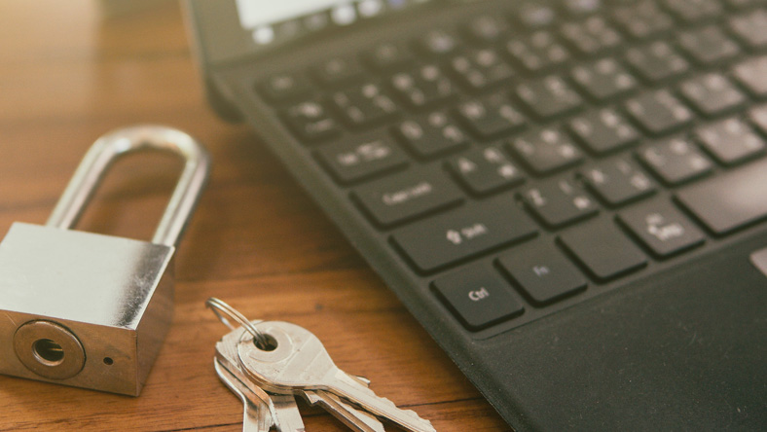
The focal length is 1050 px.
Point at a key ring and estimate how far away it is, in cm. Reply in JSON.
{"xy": [237, 317], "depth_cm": 21.1}
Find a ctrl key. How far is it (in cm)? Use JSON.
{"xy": [478, 296], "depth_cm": 20.9}
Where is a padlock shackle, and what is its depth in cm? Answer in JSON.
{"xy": [127, 146], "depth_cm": 24.2}
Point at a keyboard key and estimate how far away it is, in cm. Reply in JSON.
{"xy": [463, 233], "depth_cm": 22.1}
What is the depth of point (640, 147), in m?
0.247
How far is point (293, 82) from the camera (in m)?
0.253
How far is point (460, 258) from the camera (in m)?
0.216
